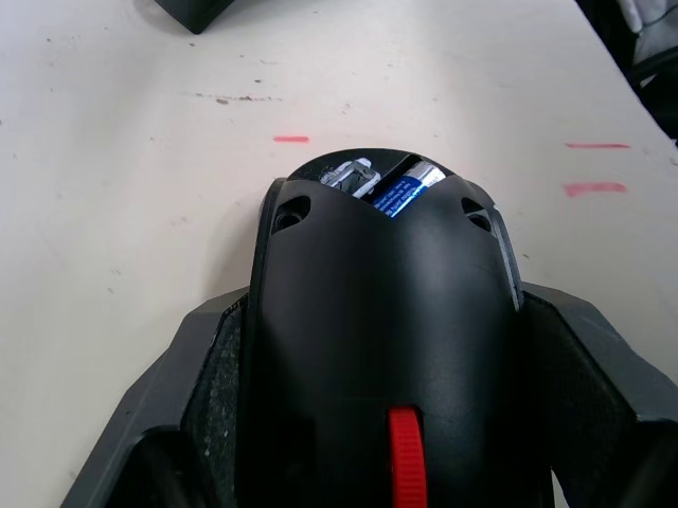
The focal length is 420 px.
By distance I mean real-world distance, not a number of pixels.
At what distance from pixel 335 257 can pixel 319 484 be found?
4.3 cm

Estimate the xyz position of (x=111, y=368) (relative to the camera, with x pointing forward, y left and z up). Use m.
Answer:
(0.104, 0.058, -0.029)

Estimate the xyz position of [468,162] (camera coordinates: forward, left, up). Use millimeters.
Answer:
(146, -46, 33)

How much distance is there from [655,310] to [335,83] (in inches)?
5.35

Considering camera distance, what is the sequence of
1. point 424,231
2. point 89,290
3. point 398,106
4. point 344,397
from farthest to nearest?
point 398,106 > point 89,290 > point 424,231 > point 344,397

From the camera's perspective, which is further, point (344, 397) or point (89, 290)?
point (89, 290)

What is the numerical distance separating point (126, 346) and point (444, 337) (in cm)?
8.1

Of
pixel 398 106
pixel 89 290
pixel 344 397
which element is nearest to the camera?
pixel 344 397

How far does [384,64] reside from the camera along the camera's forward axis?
17.6 centimetres

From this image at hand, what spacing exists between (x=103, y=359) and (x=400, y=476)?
82 mm

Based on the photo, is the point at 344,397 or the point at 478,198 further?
the point at 478,198

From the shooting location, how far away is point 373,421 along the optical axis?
7.2 cm

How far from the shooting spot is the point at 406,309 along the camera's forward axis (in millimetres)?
82

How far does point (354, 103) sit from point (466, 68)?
5.4cm

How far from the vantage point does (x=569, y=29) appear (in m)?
0.195

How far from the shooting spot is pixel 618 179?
0.144m

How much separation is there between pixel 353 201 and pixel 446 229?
0.074 feet

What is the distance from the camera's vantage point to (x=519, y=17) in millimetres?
199

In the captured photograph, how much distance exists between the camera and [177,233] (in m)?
0.126

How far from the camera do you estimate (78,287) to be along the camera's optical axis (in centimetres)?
11.6

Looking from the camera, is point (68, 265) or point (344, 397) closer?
point (344, 397)

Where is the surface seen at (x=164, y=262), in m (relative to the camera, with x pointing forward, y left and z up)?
(0.121, 0.051, -0.002)

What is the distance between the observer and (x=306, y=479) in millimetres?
68
